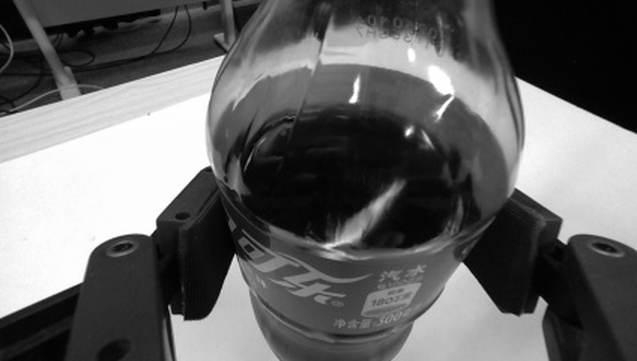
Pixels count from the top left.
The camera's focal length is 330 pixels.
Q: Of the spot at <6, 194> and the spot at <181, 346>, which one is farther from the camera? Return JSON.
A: {"estimate": "spot at <6, 194>"}
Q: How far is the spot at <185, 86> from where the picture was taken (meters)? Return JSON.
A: {"estimate_m": 0.356}
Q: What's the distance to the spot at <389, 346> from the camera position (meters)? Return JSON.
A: {"estimate_m": 0.096}
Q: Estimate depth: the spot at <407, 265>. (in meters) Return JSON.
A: {"estimate_m": 0.064}
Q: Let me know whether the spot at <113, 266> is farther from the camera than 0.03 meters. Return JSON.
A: {"estimate": true}
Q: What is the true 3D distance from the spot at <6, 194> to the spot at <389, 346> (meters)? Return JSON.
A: {"estimate_m": 0.280}
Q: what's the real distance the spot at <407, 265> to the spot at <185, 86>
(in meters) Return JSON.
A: {"estimate_m": 0.356}
